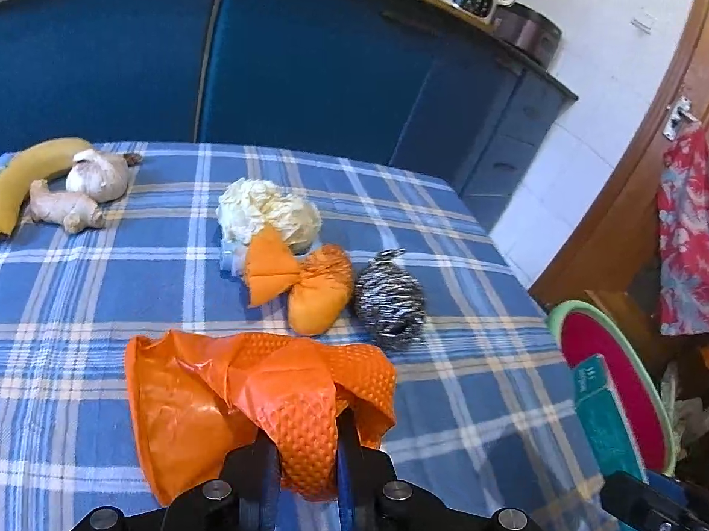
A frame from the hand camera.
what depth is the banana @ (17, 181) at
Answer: 8.5 in
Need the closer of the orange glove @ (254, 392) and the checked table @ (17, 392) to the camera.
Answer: the orange glove
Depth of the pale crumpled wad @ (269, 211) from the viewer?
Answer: 9.1 in
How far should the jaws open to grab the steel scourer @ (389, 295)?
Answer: 1.7 in
